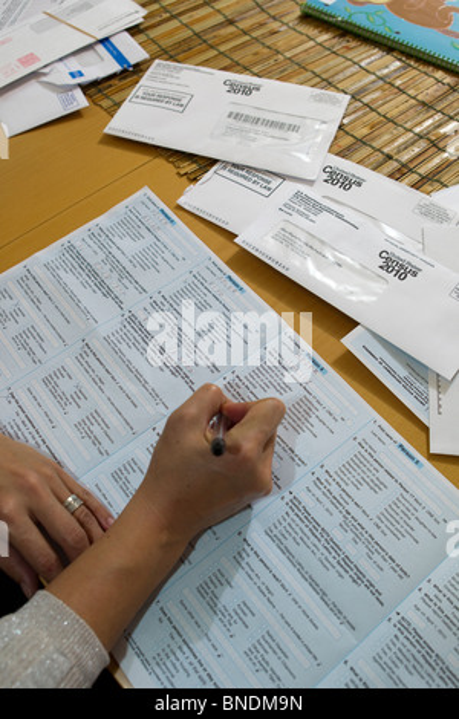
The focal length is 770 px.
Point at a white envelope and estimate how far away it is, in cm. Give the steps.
Location: (231, 118)
Endpoints: (124, 103), (335, 130)
Size in pixels = sqrt((335 - 124)**2 + (130 - 103)**2) = 213 px
True size ~ 21.7 cm
Depth = focal length * true size / size in pixels = 770 * 21.7 / 213 = 78.4 cm
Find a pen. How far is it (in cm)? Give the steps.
Location: (219, 435)
Endpoints: (218, 456), (219, 412)
Size in pixels = sqrt((219 - 218)**2 + (456 - 412)**2) = 44 px
True size ~ 3.4 cm
Depth = focal length * true size / size in pixels = 770 * 3.4 / 44 = 59.5 cm
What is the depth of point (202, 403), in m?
0.581
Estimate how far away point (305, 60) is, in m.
0.830
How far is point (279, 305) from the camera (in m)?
0.675
